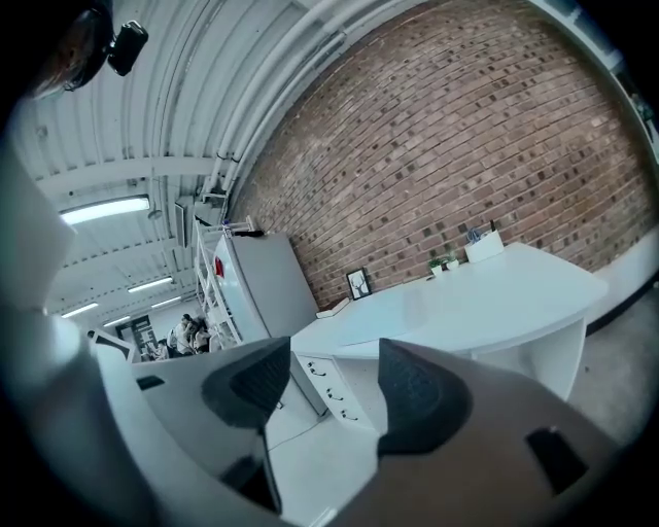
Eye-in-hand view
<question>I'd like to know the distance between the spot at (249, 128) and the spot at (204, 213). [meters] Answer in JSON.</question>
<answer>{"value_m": 1.64}</answer>
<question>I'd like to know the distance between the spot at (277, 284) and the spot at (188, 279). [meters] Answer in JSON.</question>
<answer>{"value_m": 4.88}</answer>
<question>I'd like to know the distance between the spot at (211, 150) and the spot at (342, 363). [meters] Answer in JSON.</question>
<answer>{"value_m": 2.63}</answer>
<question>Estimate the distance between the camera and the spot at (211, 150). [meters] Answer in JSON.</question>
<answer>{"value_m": 1.46}</answer>
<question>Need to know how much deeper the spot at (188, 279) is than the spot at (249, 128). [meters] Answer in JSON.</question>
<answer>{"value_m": 2.75}</answer>
